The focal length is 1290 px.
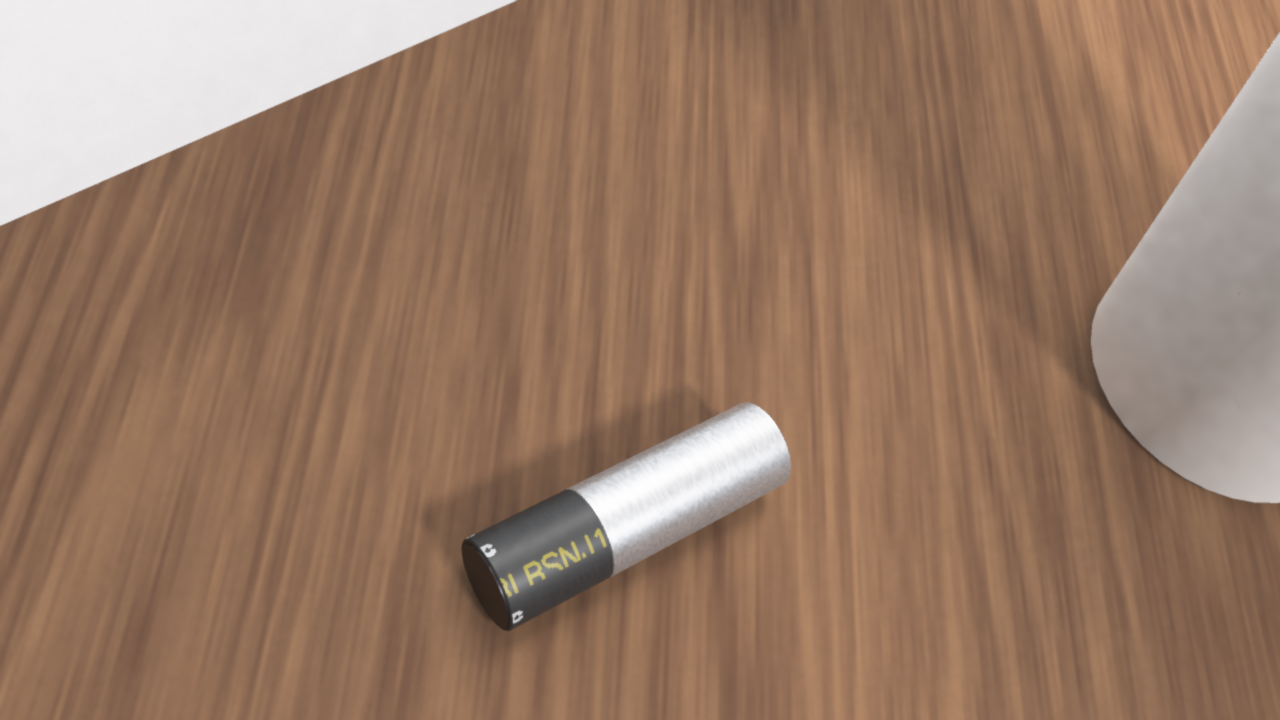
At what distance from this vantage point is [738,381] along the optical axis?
216 millimetres

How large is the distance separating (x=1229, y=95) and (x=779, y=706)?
0.180 m

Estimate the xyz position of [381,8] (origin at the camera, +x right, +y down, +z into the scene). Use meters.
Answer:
(-0.046, -0.062, 0.227)

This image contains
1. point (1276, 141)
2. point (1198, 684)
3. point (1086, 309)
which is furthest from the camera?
point (1086, 309)

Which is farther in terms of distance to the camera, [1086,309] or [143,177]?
[1086,309]

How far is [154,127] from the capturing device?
0.692ft

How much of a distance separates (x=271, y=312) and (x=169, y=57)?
4.3 centimetres

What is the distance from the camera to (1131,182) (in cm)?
26.1

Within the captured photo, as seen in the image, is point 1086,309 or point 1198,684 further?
point 1086,309

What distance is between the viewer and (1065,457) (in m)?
0.221

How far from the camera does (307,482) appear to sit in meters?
0.191

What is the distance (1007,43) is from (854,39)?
1.40 inches

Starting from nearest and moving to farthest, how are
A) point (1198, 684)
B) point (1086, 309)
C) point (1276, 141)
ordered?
point (1276, 141), point (1198, 684), point (1086, 309)

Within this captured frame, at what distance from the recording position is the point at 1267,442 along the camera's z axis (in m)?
0.206

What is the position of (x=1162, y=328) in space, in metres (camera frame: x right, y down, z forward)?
(0.085, -0.005, 0.210)

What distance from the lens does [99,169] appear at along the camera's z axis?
21.0 cm

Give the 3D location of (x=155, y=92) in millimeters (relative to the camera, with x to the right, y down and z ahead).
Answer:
(-77, -43, 205)

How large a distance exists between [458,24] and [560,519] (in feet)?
0.364

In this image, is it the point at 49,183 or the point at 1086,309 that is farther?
the point at 1086,309

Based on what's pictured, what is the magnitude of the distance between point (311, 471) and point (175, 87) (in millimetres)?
67

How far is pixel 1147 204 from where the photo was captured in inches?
10.18

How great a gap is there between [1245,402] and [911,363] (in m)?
0.053

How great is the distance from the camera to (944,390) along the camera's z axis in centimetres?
22.4
